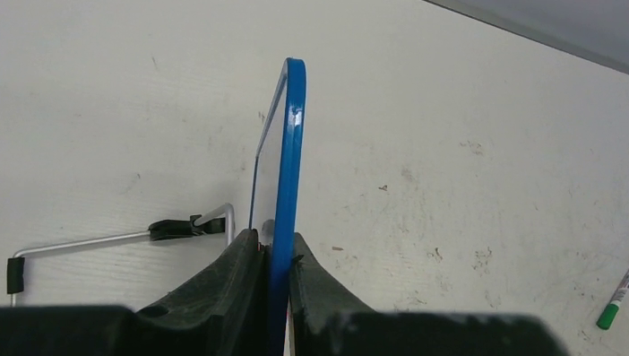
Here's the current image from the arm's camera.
Along the viewing direction, how far away is the spot at (542, 98), in millimeters? Just the number.
Answer:
604
Does the spot at (47, 135) appear deeper in the image than the spot at (490, 142)? Answer yes or no.
Answer:
No
Work out how far the spot at (483, 208) is from the camera's viewpoint. In millimeters, please. Just the number.
Answer:
493
What is the distance between the spot at (47, 135) and the spot at (483, 208), measured point to point, in millimeters? Just the number.
Answer:
475
Please tell me the depth of the spot at (118, 136) as seen from the camera. In millimeters, please. Just the number.
Answer:
336
Along the viewing direction, how far away is the spot at (117, 182), in millimeters? Just the number.
Answer:
325
